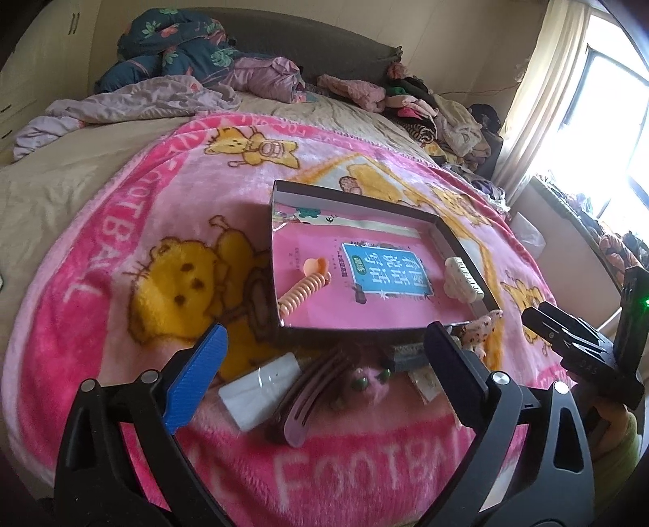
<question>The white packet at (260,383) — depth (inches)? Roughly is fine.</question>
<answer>7 in.</answer>
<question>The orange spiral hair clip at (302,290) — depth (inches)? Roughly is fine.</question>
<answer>9 in.</answer>
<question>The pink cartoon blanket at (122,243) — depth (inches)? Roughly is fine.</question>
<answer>9 in.</answer>
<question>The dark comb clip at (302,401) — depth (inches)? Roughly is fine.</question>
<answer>7 in.</answer>
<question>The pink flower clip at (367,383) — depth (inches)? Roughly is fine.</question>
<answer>7 in.</answer>
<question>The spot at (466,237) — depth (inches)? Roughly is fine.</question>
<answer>20 in.</answer>
